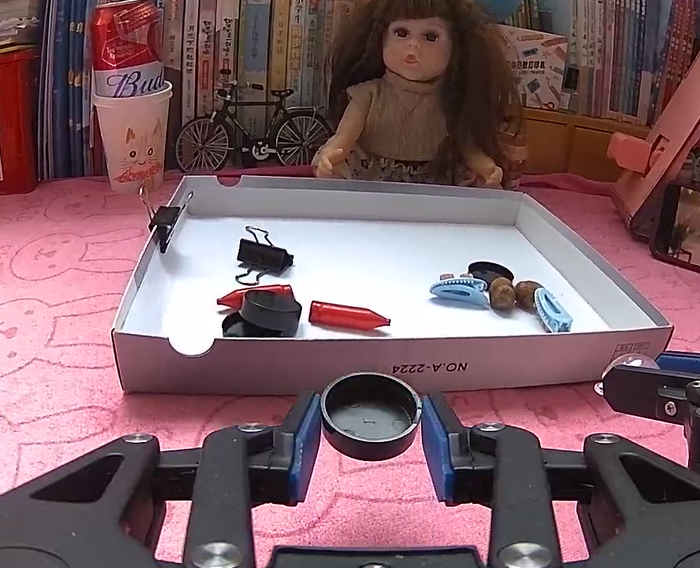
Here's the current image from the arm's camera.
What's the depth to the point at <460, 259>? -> about 399 millimetres
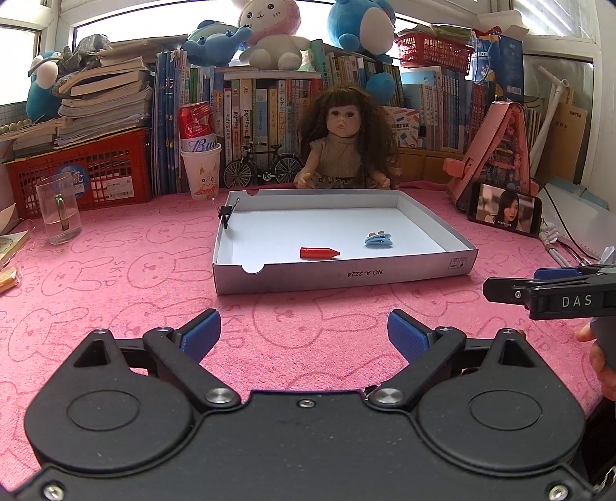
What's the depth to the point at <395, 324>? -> about 127 millimetres
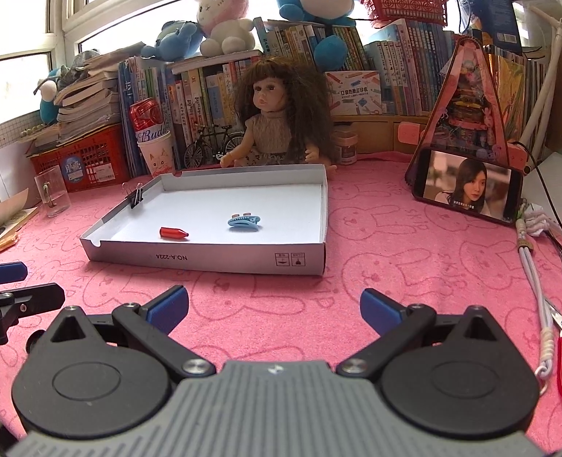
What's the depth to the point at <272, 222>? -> about 343 millimetres
